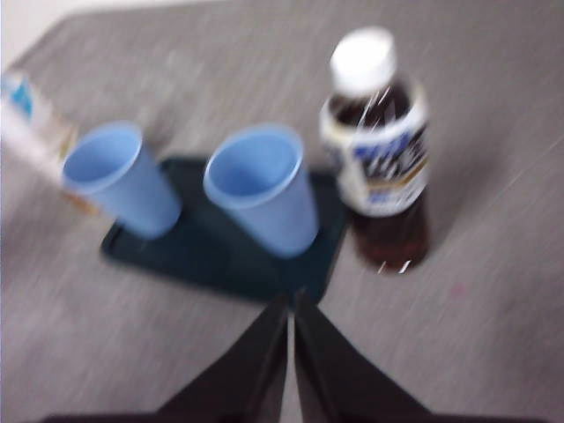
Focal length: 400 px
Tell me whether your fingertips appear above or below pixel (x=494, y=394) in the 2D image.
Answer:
above
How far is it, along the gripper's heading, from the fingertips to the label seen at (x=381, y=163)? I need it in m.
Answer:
~0.124 metres
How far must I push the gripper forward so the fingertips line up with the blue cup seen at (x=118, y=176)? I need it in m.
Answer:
~0.242 metres
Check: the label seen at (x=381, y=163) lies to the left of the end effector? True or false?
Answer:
false
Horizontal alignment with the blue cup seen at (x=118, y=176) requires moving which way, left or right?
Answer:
left
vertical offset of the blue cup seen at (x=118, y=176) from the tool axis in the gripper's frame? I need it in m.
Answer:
0.030 metres down
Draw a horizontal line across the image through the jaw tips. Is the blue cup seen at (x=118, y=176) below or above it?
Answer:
above
